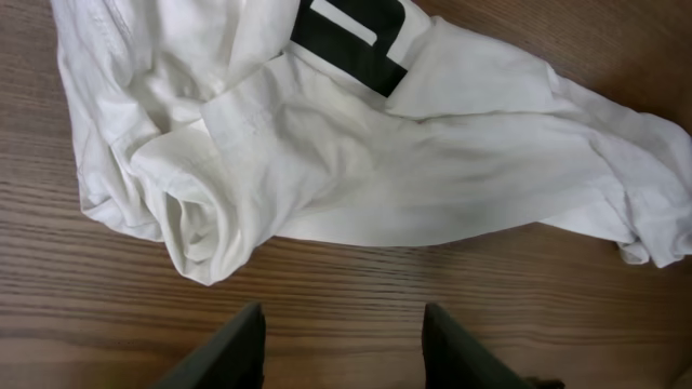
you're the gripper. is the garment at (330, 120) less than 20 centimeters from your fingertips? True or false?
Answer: true
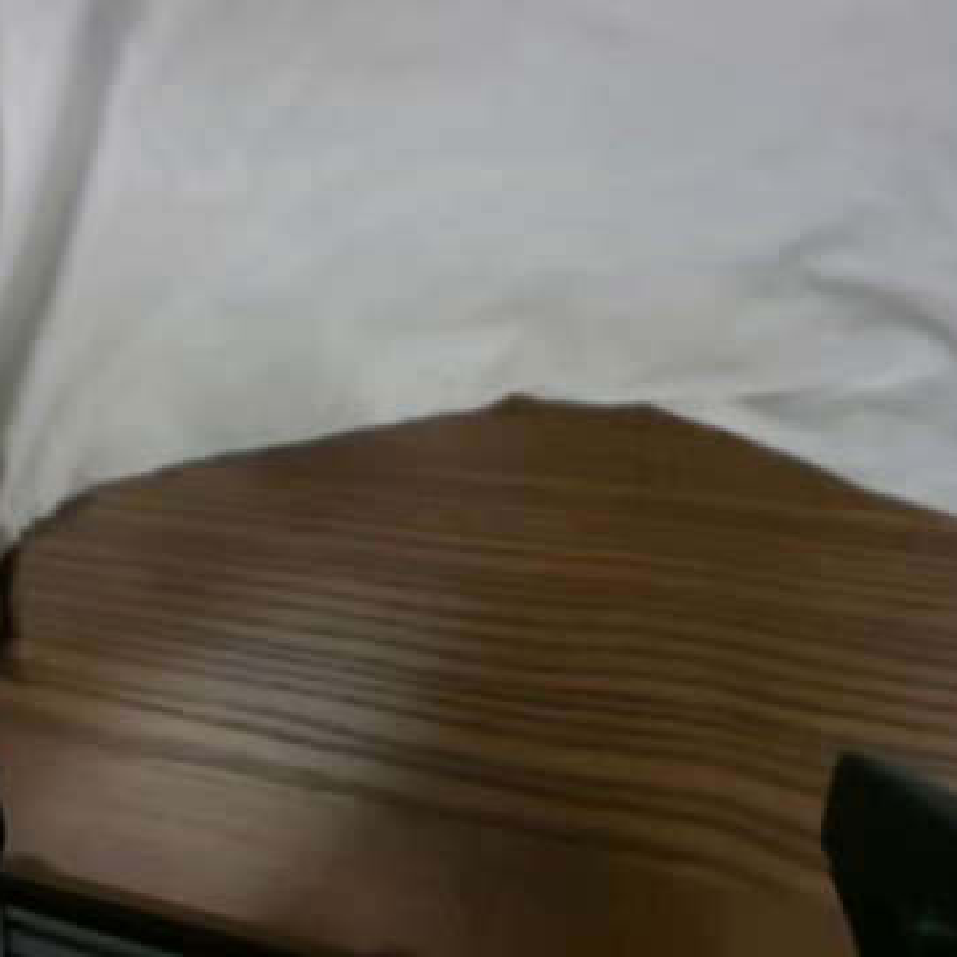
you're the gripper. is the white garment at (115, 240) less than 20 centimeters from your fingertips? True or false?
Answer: false
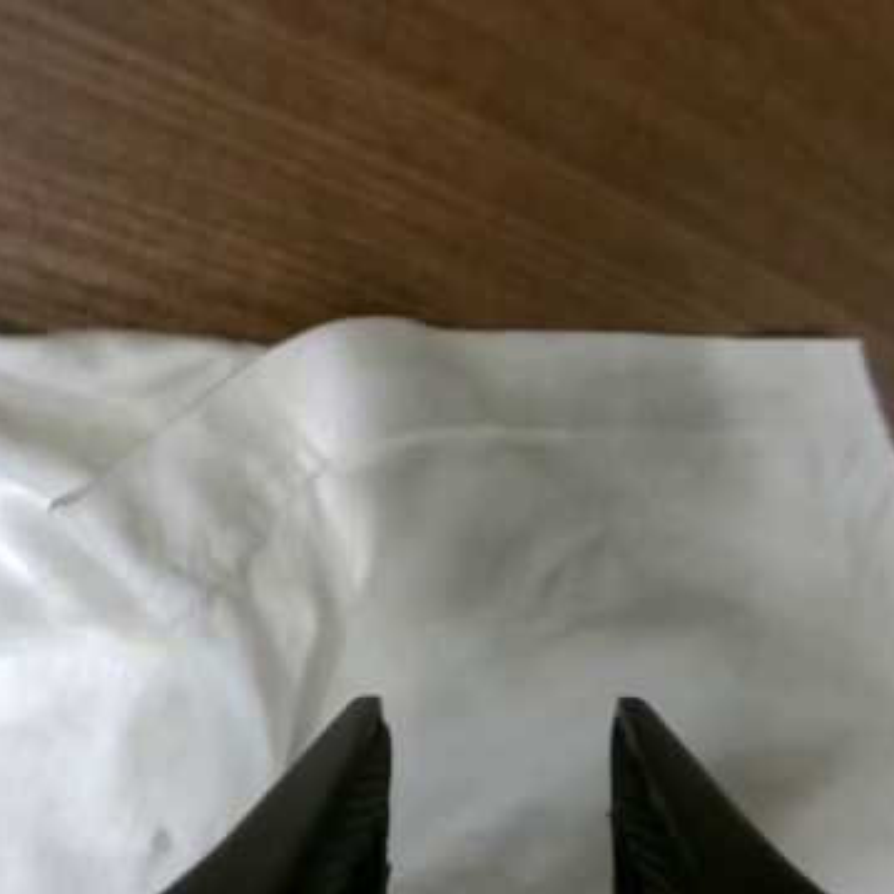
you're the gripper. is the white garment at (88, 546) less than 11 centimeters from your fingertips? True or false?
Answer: true
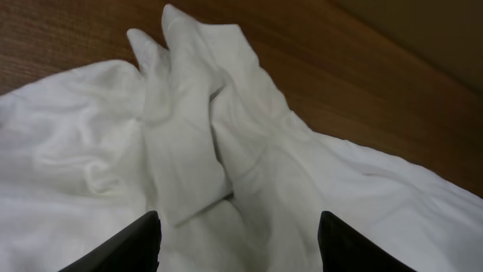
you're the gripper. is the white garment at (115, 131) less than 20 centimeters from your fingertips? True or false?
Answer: true
